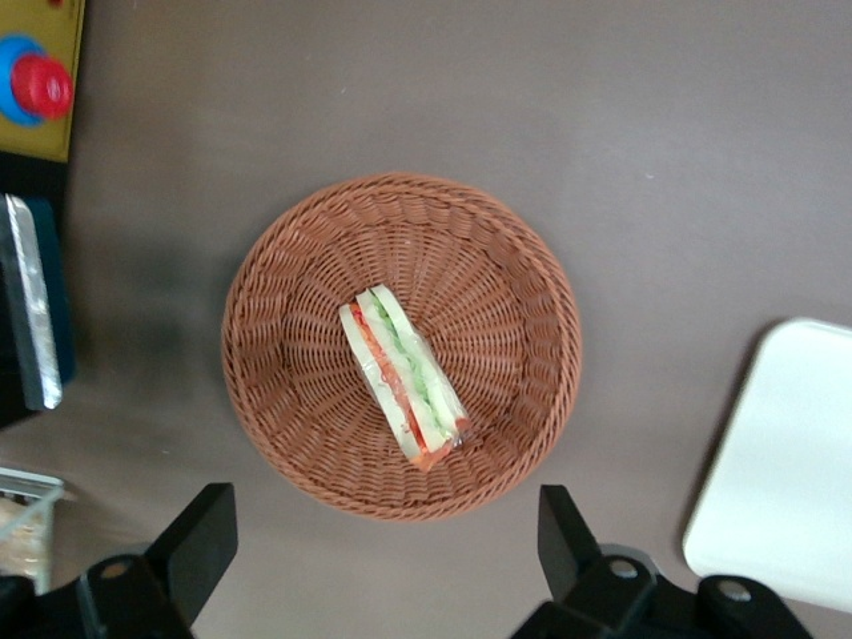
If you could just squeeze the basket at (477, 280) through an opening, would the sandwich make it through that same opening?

yes

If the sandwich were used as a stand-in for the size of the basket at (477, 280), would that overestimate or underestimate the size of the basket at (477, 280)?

underestimate

